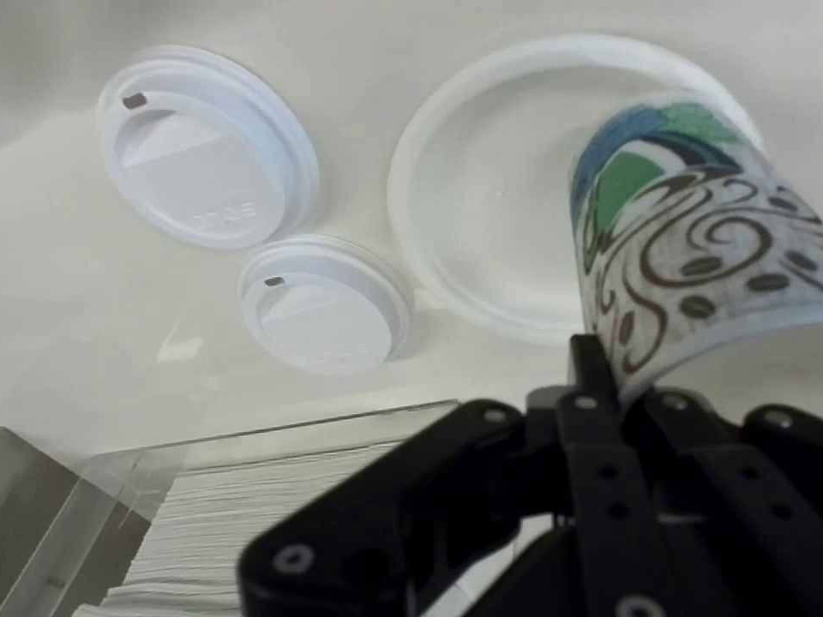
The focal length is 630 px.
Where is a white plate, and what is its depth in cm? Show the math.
Pixel: (499, 131)
Edge pixels: (431, 290), (664, 50)
Size in pixels = sqrt((664 - 431)**2 + (290 - 50)**2) = 334 px
Actual size ~ 13.9 cm
Distance from the camera = focal length * actual size / size in pixels = 630 * 13.9 / 334 = 26.2 cm
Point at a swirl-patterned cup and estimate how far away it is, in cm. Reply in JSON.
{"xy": [739, 311], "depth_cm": 12.3}
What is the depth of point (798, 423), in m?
0.119
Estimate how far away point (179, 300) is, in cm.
33.3
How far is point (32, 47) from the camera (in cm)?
24.0
